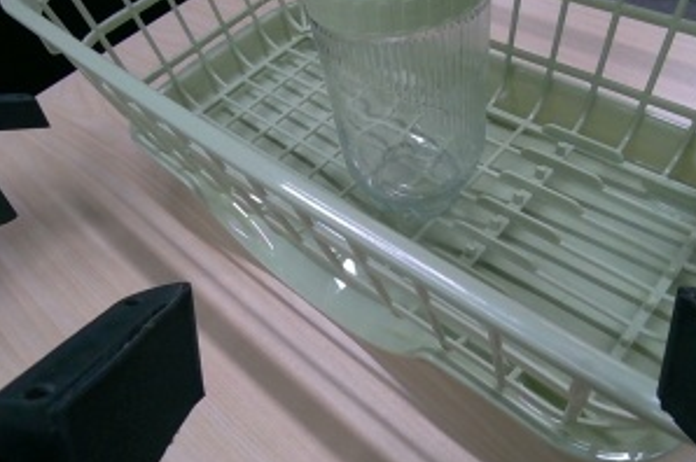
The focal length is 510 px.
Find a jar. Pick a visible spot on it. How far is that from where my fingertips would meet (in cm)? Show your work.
Where the fingertips would meet: at (419, 297), depth ≈ 11.2 cm
Jar: at (405, 94), depth ≈ 21.4 cm
Forward = object depth - fingertip depth = 21.4 - 11.2 = 10.2 cm
Right of the fingertips ≈ 0.2 cm
Down from the fingertips ≈ -8.0 cm
Distance = √(forward² + right² + down²) = √(10.2² + 0.2² + (-8.0)²) = 13.0 cm
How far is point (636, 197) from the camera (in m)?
0.291
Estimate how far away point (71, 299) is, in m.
0.345
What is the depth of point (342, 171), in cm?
33.9
